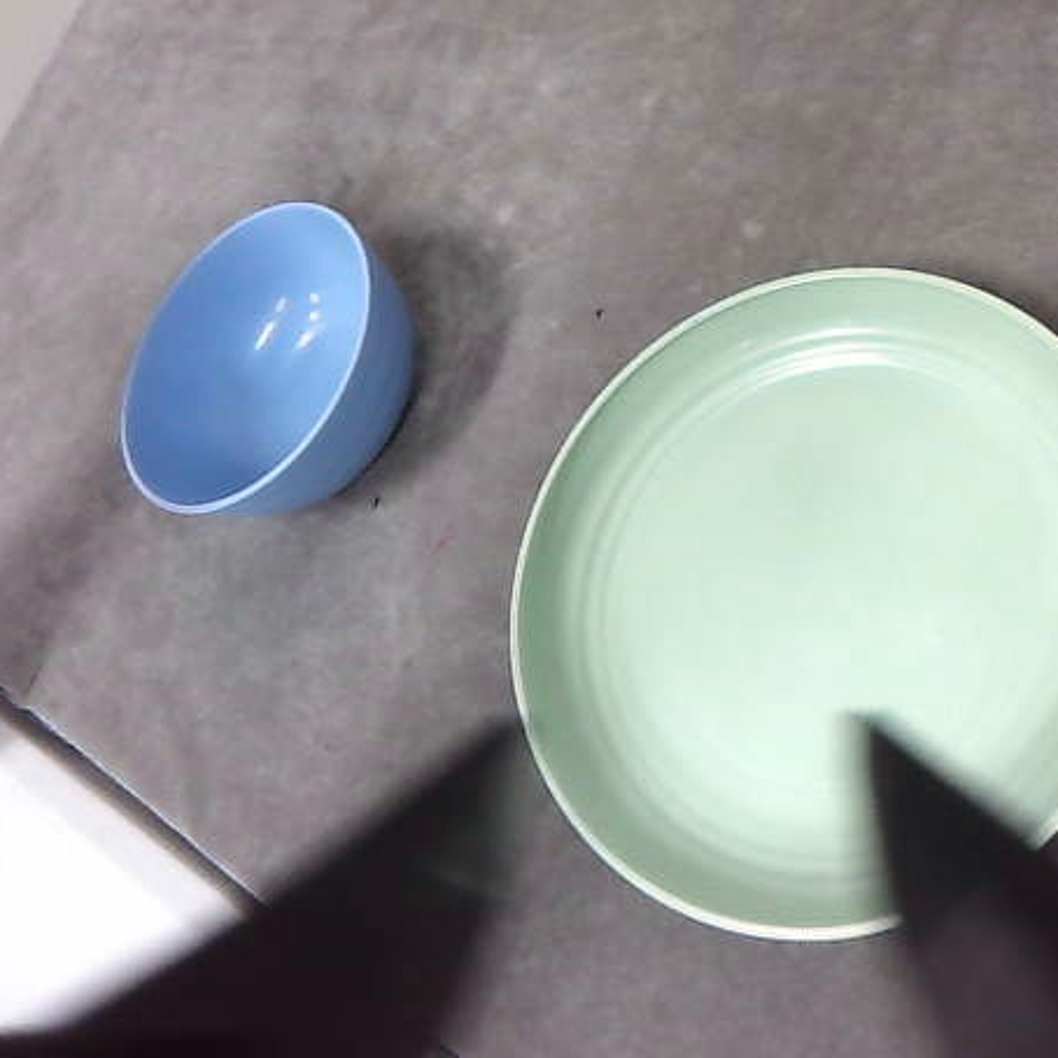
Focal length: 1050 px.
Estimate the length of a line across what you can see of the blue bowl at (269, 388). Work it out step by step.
True size ≈ 13.1 cm
Opposite edges: (146, 496), (379, 264)
Size in pixels = √((379 − 146)² + (496 − 264)²) = 329 px
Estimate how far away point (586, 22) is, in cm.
48.1
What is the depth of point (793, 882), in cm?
29.2
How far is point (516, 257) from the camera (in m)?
0.450
